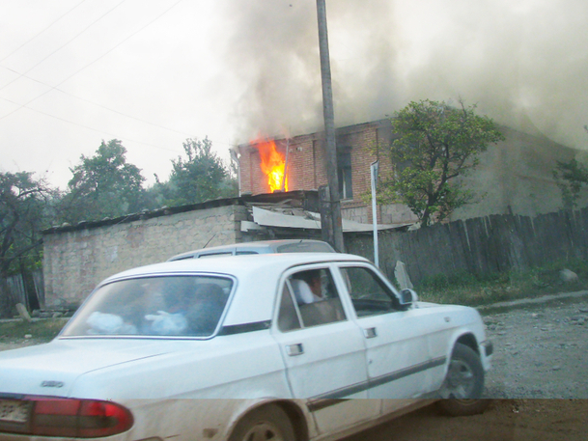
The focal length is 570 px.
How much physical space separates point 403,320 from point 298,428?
124 centimetres

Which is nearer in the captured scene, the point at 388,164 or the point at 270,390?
the point at 270,390

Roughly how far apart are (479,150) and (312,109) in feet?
20.3

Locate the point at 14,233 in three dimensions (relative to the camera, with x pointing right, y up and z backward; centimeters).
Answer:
(-939, -42, -1959)

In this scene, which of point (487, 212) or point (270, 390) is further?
point (487, 212)

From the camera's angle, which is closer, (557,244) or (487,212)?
(557,244)

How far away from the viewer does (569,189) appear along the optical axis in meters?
16.2

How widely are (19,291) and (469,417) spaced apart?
60.9 feet

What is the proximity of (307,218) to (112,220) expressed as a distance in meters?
5.53

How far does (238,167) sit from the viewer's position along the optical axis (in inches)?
951

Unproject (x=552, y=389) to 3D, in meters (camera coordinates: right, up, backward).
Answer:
(2.35, -1.53, -5.08)

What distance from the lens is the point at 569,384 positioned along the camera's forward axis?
5.18 m

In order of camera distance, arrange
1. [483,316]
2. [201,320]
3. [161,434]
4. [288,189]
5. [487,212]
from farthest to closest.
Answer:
[288,189]
[487,212]
[483,316]
[201,320]
[161,434]

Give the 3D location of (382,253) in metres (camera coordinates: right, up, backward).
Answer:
(2.17, -0.80, -13.83)

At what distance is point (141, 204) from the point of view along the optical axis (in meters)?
35.8

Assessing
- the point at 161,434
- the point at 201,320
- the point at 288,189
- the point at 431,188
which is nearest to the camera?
the point at 161,434

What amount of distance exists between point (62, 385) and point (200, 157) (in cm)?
4357

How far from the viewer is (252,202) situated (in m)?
14.0

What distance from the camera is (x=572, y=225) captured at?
13.2m

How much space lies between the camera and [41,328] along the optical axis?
14.0 m

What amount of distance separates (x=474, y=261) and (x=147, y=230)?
8376 mm

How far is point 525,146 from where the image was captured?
17.7m

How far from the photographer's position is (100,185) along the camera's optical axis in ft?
88.8
